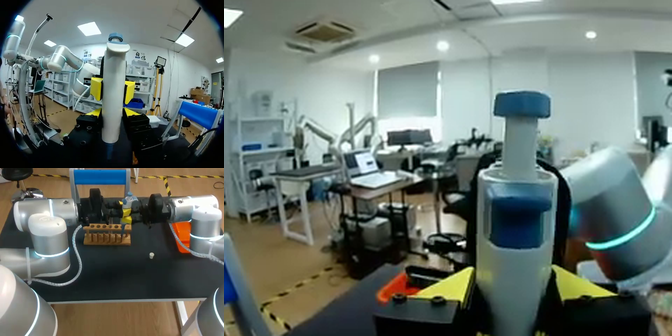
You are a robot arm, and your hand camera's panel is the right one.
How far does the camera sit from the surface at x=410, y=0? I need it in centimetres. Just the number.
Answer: 300.8
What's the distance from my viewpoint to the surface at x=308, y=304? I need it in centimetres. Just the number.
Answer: 179.8
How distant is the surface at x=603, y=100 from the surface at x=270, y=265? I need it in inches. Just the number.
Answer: 209.9
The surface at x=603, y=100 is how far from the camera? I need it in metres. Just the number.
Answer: 4.532
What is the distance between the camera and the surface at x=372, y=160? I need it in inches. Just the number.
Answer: 99.5
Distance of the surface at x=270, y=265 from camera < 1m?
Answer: no
